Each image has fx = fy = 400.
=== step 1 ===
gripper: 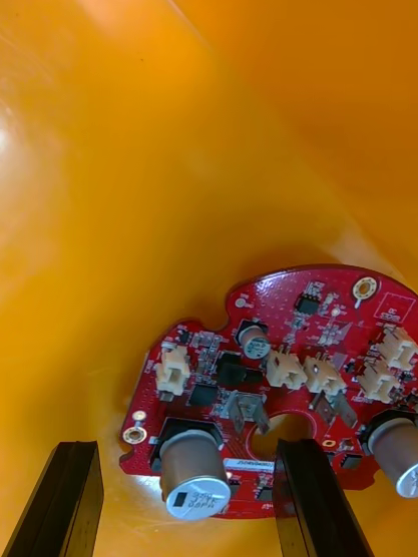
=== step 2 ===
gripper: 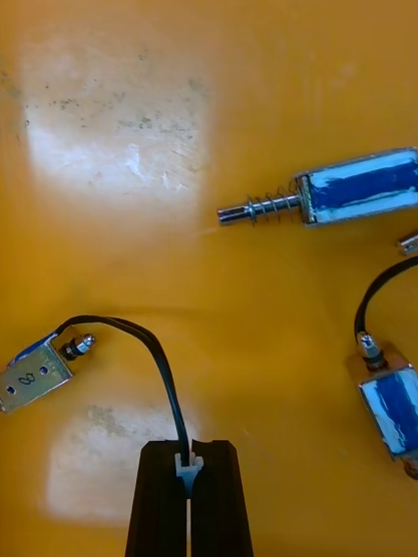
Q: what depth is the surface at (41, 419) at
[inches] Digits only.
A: 5.6
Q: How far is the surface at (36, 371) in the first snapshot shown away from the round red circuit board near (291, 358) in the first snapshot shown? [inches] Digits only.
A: 2.5
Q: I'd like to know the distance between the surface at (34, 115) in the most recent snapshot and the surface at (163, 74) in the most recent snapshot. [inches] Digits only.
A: 1.6
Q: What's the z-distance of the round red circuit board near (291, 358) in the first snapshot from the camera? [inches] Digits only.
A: 3.9
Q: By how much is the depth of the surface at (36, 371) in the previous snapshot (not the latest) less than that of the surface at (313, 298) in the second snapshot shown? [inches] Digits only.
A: 0.9
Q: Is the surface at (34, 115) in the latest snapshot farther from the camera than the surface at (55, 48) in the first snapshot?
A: Yes
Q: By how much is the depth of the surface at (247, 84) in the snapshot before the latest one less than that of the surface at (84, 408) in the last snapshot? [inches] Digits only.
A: 2.0
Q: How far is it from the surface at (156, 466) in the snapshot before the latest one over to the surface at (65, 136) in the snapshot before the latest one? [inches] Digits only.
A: 3.4
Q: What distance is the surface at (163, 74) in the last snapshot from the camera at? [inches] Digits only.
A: 4.4
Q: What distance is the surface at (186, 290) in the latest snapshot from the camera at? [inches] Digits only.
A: 5.0
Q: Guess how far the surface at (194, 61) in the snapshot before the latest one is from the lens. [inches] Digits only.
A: 3.4
